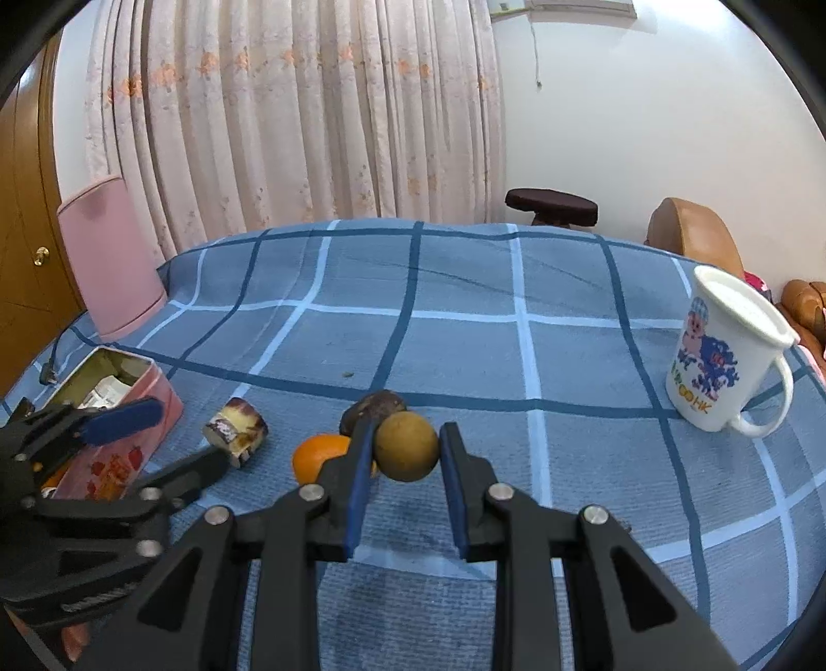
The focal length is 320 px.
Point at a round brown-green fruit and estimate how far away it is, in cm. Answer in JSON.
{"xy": [406, 443], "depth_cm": 10.9}
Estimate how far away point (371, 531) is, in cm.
13.7
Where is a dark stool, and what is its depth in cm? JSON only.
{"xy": [555, 208], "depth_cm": 157.8}
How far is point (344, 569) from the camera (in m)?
0.121
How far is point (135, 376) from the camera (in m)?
0.219
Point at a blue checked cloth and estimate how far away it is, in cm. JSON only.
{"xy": [540, 338], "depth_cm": 24.3}
